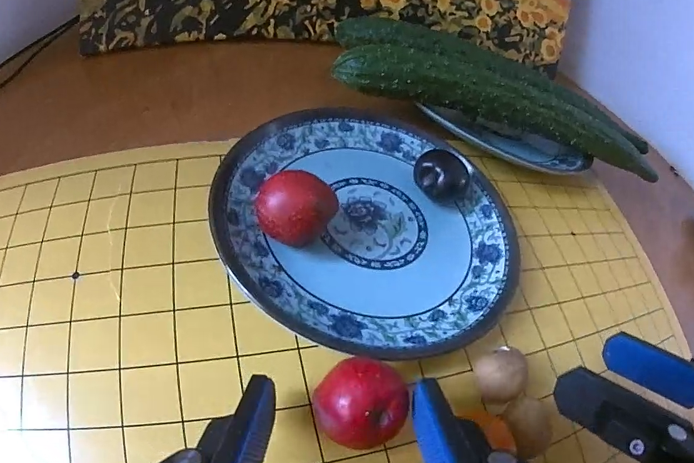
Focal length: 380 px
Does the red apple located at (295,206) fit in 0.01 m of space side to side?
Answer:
No
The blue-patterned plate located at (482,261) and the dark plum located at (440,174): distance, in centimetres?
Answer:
About 5 cm
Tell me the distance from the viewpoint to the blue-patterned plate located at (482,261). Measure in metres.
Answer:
About 0.18 m
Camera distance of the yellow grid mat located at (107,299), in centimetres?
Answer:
About 14 cm
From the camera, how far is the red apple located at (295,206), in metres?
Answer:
About 0.14 m
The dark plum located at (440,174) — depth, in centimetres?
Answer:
About 18 cm
